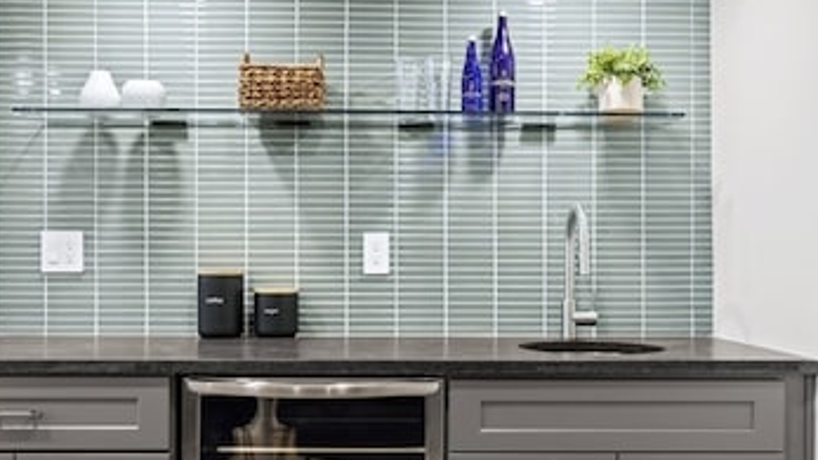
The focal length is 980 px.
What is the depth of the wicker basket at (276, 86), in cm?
279.3
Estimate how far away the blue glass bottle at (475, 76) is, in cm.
286.9
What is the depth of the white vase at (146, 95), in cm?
284.0
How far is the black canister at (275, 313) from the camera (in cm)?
284.6
